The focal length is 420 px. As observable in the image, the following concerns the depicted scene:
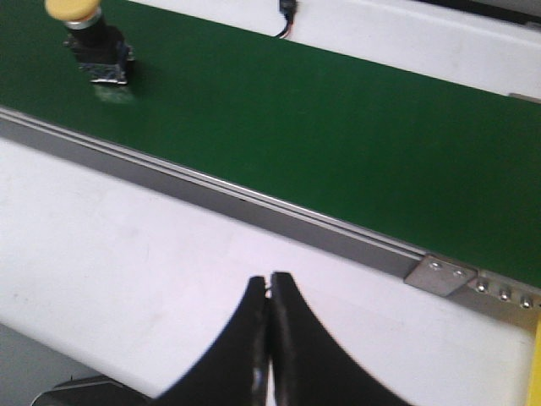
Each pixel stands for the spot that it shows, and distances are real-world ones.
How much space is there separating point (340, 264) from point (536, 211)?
0.145 meters

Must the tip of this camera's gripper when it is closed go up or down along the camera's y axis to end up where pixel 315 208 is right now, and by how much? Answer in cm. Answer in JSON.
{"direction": "up", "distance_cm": 2.1}

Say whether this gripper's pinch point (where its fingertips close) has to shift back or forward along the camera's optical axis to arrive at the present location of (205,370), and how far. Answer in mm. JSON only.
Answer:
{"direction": "back", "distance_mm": 47}

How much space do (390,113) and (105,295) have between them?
0.273 meters

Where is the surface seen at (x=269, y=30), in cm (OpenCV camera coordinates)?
(0.1, -18.2, 46.7)

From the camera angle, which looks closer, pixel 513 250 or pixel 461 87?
pixel 513 250

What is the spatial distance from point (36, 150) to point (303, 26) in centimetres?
30.8

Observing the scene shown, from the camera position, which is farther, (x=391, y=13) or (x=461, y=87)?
(x=391, y=13)

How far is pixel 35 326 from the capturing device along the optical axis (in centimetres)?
33.7

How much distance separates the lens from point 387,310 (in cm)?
32.8

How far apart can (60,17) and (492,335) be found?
38.4cm

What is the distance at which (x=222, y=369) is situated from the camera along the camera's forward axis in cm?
7.0

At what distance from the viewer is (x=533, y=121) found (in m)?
0.319

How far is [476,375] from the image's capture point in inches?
12.04

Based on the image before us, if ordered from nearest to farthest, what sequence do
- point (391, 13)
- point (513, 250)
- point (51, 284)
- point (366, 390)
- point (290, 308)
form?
point (366, 390)
point (290, 308)
point (513, 250)
point (51, 284)
point (391, 13)

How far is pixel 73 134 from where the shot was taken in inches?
13.29

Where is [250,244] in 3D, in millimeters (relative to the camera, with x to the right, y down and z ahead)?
(-15, 44, 359)

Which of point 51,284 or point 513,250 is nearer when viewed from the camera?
point 513,250

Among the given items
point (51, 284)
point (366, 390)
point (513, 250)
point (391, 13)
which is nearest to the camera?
point (366, 390)

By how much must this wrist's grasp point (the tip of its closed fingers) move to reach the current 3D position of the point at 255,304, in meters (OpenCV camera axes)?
(-0.006, -0.007, -0.024)

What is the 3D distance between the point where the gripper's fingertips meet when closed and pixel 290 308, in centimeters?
2.6

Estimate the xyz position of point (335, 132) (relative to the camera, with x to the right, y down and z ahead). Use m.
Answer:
(0.052, -0.047, 0.321)

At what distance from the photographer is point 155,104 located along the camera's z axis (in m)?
0.340

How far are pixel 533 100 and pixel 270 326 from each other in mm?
330

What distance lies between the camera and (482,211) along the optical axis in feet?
0.947

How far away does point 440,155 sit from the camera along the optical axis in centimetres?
30.9

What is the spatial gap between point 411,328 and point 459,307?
0.139 feet
